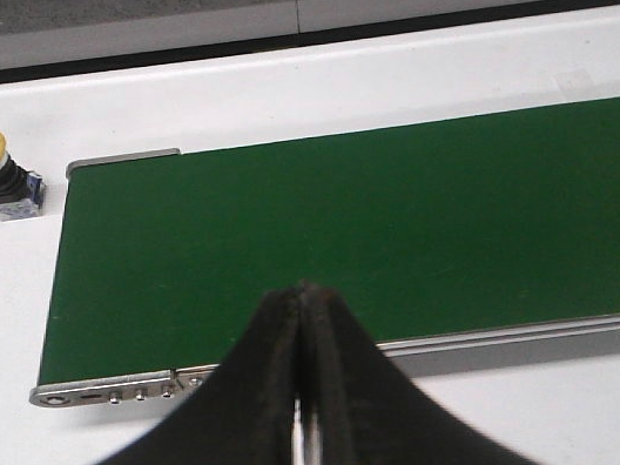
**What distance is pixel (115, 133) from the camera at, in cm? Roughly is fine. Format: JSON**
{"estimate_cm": 49}

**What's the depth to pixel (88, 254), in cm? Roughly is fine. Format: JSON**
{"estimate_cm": 36}

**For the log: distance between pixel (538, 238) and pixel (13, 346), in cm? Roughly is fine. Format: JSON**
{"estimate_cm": 35}

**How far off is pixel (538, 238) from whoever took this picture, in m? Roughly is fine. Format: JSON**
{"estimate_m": 0.34}

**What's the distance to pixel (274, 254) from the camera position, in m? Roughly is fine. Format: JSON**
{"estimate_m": 0.35}

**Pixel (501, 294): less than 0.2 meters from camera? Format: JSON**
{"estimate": false}

